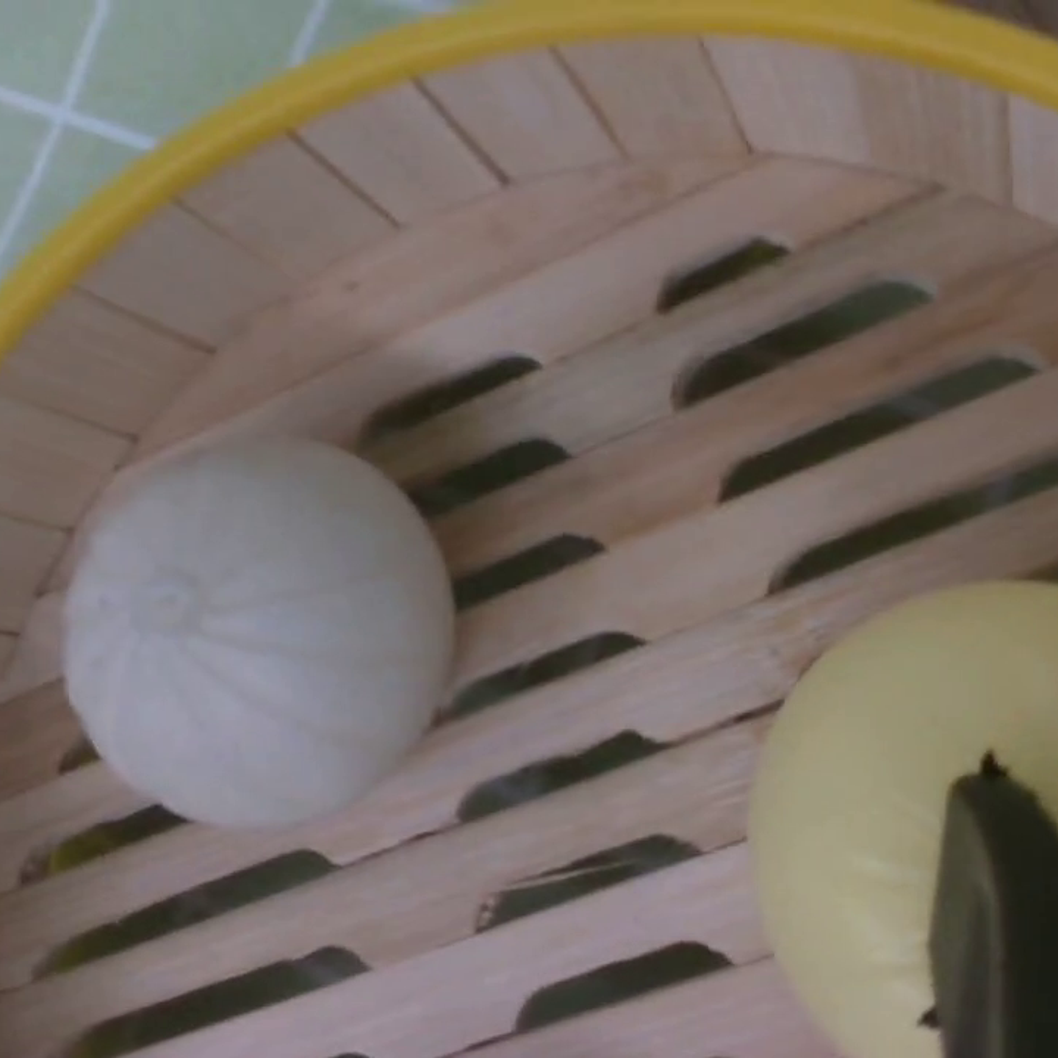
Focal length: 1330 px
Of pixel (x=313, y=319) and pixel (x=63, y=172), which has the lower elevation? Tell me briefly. It's pixel (x=63, y=172).
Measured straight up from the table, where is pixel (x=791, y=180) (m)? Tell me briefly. It's 0.035 m up.
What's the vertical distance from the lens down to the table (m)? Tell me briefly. It's 0.200 m up.
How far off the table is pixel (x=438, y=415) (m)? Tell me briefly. Its height is 0.032 m.
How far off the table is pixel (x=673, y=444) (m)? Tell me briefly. It's 0.030 m up.
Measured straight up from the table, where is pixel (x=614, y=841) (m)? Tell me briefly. It's 0.033 m up.
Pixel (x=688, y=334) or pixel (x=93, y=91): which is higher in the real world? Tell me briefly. Pixel (x=688, y=334) is higher.
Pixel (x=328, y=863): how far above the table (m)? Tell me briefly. Its height is 0.032 m.
